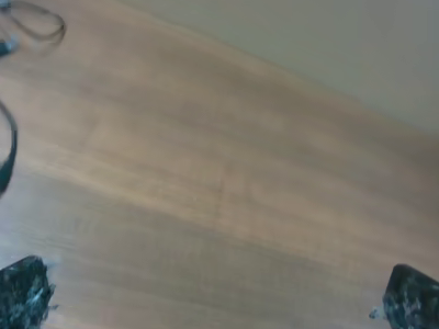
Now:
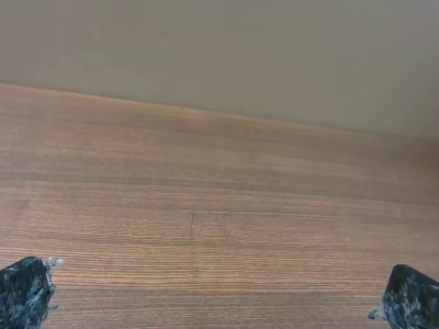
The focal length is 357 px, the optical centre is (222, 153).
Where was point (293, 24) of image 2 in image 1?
[375, 5]
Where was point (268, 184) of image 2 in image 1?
[297, 155]
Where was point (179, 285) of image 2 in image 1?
[202, 222]
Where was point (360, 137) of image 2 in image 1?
[398, 129]
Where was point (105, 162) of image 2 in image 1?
[165, 97]
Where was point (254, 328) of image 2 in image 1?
[249, 271]
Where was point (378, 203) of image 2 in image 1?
[387, 199]
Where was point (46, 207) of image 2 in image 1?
[113, 128]
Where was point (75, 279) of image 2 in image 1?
[127, 195]
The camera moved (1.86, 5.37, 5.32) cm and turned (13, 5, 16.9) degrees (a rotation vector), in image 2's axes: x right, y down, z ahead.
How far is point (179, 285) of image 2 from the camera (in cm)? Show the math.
Same point in image 1: (202, 222)
Lens distortion: small
Corrected for the turn = (202, 222) rotated by (-13, -5, -16.9) degrees = (203, 319)
Disparity in y = 319 - 285 = 34 px
Pixels from centre = 319 - 153 = 166 px
Depth = (focal length * move down - pixels from centre * move ahead) / disparity = (357 * 5.37 - 166 * 5.32) / 34 = (1917.09 - 883.12) / 34 = 1033.97 / 34 = 30.4 cm
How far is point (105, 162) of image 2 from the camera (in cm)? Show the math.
Same point in image 1: (165, 97)
Lens distortion: small
Corrected for the turn = (165, 97) rotated by (-13, -5, -16.9) degrees = (131, 201)
Disparity in y = 201 - 162 = 39 px
Pixels from centre = 201 - 153 = 48 px
Depth = (focal length * move down - pixels from centre * move ahead) / disparity = (357 * 5.37 - 48 * 5.32) / 39 = (1917.09 - 255.36) / 39 = 1661.73 / 39 = 42.6 cm
